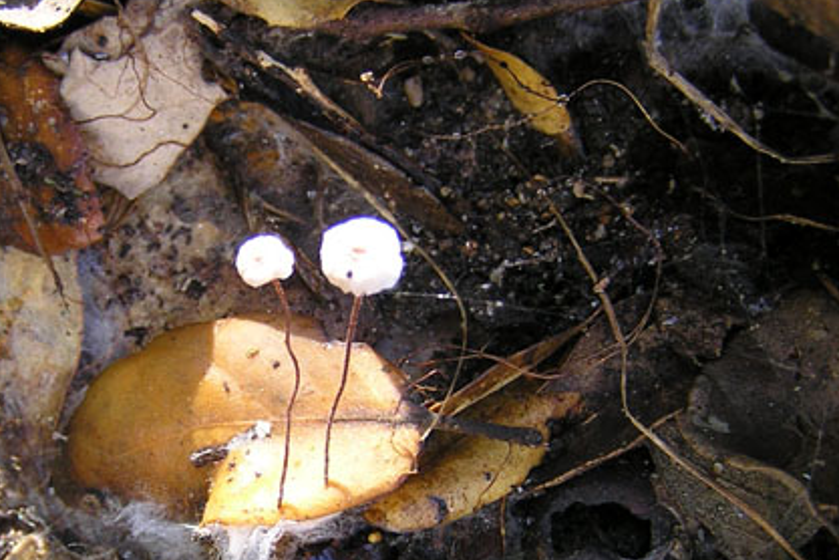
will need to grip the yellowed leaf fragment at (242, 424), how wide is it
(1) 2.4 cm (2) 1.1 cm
1
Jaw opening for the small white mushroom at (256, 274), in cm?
0.7 cm.
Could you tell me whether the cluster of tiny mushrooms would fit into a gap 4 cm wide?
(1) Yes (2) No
1
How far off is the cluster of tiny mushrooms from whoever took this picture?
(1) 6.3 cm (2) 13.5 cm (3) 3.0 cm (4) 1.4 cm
2
